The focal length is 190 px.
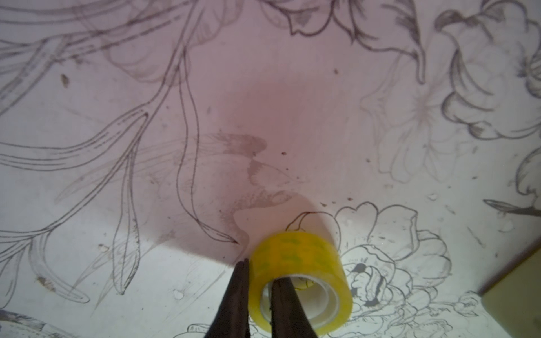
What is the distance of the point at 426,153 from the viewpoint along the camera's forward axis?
0.263ft

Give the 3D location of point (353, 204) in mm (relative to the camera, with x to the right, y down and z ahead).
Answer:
(43, 17, 88)

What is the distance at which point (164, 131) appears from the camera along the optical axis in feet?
0.24

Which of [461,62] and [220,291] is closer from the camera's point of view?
[461,62]

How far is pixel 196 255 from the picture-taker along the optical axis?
0.313 ft

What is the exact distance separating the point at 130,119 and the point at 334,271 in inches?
3.91

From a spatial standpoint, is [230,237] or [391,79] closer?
[391,79]

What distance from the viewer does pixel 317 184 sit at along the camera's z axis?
0.08 m

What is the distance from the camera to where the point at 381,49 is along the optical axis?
67 mm

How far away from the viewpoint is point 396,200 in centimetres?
8.7

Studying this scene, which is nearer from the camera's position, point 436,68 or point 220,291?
point 436,68

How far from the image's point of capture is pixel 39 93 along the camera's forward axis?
6.8 cm

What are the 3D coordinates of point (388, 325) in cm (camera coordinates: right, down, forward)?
(8.0, 9.4, 11.9)

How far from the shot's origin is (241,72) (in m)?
0.07

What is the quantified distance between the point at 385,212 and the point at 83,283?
0.515ft

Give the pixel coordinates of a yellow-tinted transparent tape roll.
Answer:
[301,251]

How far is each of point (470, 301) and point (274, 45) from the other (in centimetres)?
17.3
